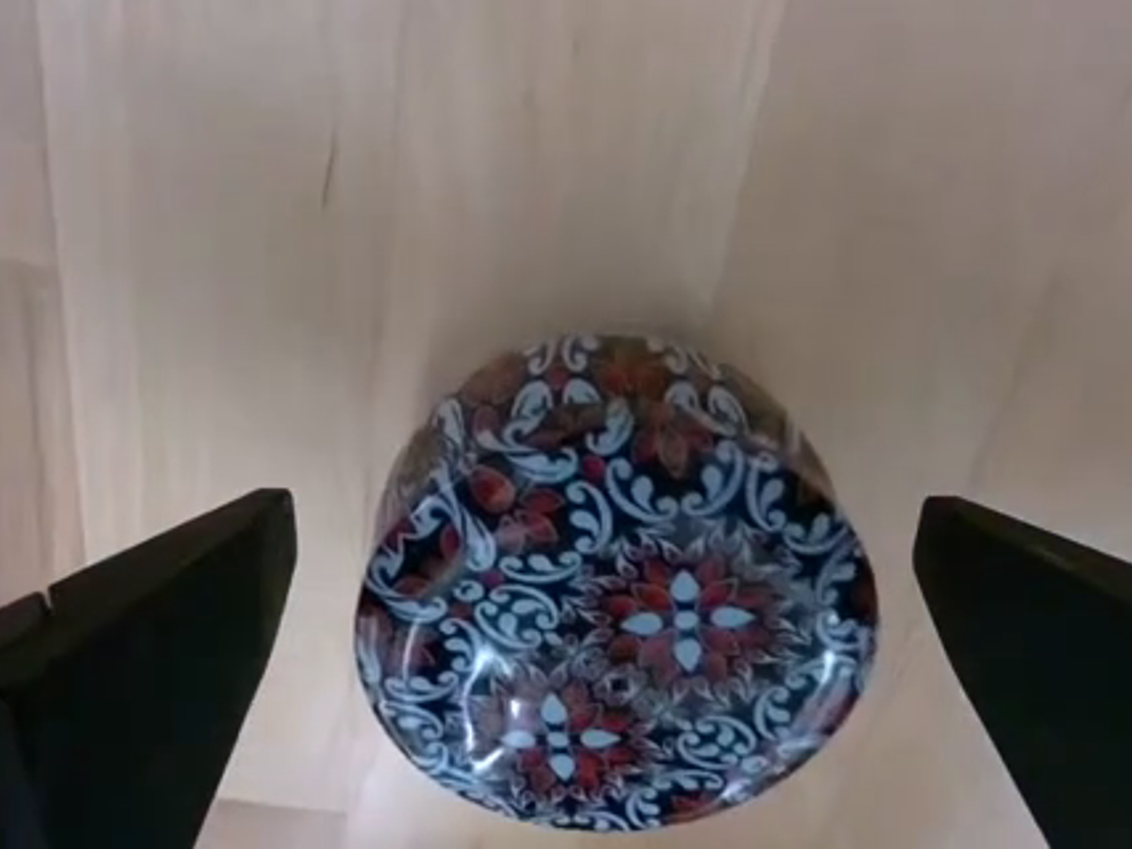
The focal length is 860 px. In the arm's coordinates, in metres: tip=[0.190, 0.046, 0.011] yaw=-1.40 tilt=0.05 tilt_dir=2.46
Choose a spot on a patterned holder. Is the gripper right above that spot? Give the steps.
Patterned holder: pixel (616, 611)
Where the gripper would land: (601, 530)
Error right in the picture ≈ 0.001 m
Error up in the picture ≈ -0.001 m
Picture right, in the arm's axes = (cos(yaw), sin(yaw)) = (cos(-1.40), sin(-1.40)) = (0.170, -0.985)
Picture up, in the arm's axes = (-sin(yaw), cos(yaw)) = (0.985, 0.170)
Move = error right × picture right + error up × picture up = 0.001 × (0.170, -0.985) + (-0.001) × (0.985, 0.170) = (-0.001, -0.001) m
Goal = tip + move = (0.190, 0.046) + (-0.001, -0.001) = (0.189, 0.045) m
Distance to move = √((-0.001)² + (-0.001)²) = 0.001 m
Lined up (within 0.02 m)? 0.001 < 0.02, so yes
